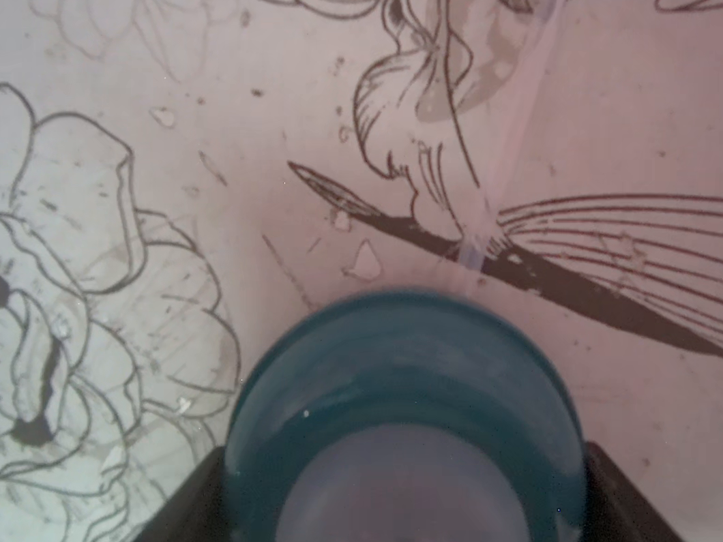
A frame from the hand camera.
Operator: How far is the point at x=288, y=261 from the point at x=169, y=70?
A: 9.2 centimetres
B: 4.2 centimetres
C: 1.9 centimetres
Robot: B: 4.2 centimetres
Operator: Estimate depth: the point at x=169, y=70.
A: 9.0 centimetres
B: 16.4 centimetres
Robot: A: 9.0 centimetres
Operator: Depth estimate for the point at x=372, y=290, please.
A: 2.8 centimetres
B: 9.6 centimetres
C: 5.2 centimetres
Robot: B: 9.6 centimetres
Operator: So how far away from us is the point at x=327, y=274 in this picture?
A: 9.6 centimetres
B: 29.7 centimetres
C: 16.9 centimetres
Robot: A: 9.6 centimetres
Operator: If I'm looking through this camera, how far away is the point at x=288, y=261?
A: 5.2 centimetres
B: 9.6 centimetres
C: 33.1 centimetres
D: 17.9 centimetres
Robot: B: 9.6 centimetres
Operator: So how far away from us is the point at x=249, y=111 in this picture?
A: 2.5 centimetres
B: 9.1 centimetres
C: 4.8 centimetres
Robot: B: 9.1 centimetres
